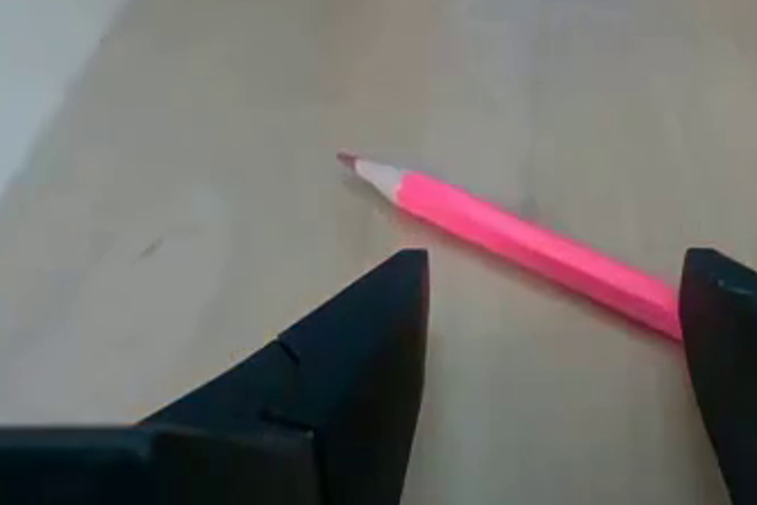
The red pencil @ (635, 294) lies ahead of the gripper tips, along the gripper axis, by 6 mm.
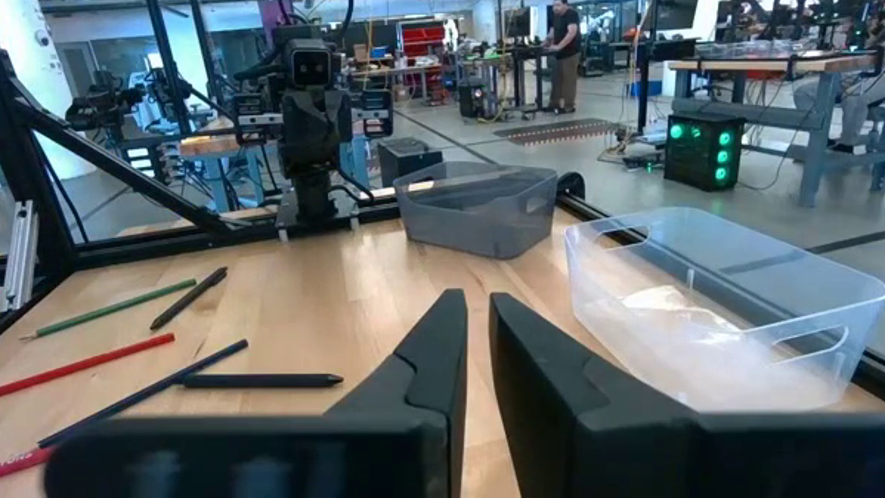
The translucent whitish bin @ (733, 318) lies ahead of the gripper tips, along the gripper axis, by 261 mm.
